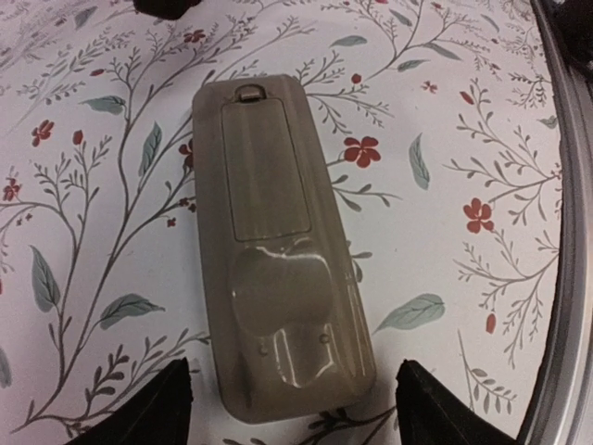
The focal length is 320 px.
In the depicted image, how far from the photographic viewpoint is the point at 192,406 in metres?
0.092

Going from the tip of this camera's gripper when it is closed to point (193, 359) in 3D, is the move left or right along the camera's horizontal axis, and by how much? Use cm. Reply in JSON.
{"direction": "left", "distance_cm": 3.5}

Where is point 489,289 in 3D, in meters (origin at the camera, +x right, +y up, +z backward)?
(0.085, -0.031, -0.116)

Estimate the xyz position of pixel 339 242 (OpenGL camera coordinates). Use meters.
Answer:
(0.015, -0.008, -0.100)

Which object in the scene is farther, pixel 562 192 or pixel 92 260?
pixel 562 192

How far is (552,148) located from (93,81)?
28.7cm

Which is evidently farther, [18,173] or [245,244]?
[18,173]

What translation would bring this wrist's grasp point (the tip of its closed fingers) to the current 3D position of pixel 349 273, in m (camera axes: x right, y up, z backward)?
(0.017, 0.034, -0.003)

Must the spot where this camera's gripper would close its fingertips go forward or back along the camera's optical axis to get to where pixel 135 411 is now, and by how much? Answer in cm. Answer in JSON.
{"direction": "back", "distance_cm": 3.3}

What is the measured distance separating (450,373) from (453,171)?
0.091 m

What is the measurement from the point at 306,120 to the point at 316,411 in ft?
0.329

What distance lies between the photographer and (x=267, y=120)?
112 millimetres

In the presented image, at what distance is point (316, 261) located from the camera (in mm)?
94

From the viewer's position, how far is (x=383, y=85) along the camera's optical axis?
156 mm

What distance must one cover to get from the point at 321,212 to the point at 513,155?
129mm

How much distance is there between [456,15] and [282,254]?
0.256m

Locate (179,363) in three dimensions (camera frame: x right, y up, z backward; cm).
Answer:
(-3.6, -4.5, -8.7)

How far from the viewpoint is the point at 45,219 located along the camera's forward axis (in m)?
0.113

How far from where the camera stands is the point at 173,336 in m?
0.101

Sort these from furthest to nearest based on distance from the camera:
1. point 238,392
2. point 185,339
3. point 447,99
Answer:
point 447,99
point 185,339
point 238,392

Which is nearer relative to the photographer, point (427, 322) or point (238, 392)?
point (238, 392)

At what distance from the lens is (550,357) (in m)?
0.105

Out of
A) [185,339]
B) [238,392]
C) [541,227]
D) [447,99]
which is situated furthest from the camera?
[447,99]

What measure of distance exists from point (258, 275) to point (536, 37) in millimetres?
350

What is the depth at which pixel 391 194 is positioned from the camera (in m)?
0.130

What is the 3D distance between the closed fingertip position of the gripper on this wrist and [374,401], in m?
0.032

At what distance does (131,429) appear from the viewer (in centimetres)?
5.4
